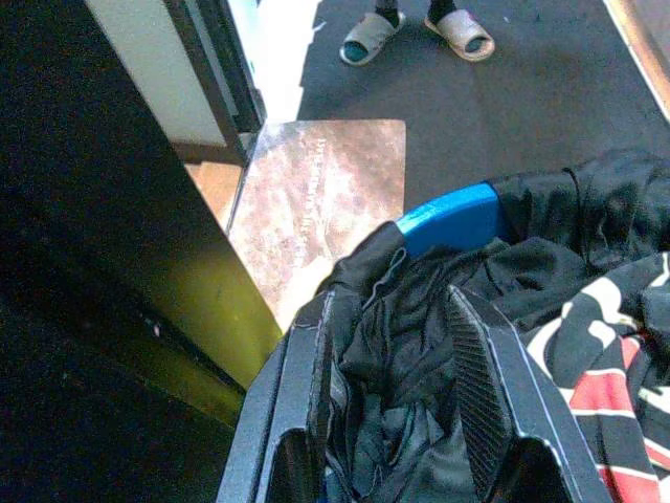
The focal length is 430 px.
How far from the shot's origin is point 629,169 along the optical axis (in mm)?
262

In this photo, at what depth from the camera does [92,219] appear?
0.615 feet

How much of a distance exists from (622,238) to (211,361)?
0.29m

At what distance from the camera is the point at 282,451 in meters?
0.07

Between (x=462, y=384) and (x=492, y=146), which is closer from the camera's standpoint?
(x=462, y=384)

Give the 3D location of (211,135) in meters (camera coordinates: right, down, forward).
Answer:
(-0.278, -0.262, 0.938)

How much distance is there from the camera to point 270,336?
1.533 feet

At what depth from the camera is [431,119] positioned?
3.319 feet

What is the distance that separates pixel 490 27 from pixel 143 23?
34.96 inches

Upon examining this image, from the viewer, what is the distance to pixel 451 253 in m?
0.30

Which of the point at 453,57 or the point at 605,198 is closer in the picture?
the point at 605,198

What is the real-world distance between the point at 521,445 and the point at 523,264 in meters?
0.23

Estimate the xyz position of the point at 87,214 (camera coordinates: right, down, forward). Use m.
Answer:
(-0.108, -0.018, 0.184)

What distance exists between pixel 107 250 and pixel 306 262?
2.179 feet

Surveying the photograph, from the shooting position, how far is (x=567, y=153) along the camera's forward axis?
918mm

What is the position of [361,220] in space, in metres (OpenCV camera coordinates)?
(0.046, -0.073, 0.891)

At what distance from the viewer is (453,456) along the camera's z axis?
0.690 feet

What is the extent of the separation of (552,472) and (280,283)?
791 millimetres

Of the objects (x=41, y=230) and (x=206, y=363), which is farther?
(x=206, y=363)

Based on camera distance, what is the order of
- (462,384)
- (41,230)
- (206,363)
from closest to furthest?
(462,384) → (41,230) → (206,363)

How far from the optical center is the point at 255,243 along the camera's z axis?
888mm

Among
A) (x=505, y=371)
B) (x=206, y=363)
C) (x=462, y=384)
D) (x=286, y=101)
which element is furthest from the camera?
(x=286, y=101)

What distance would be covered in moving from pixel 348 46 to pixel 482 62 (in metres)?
0.35
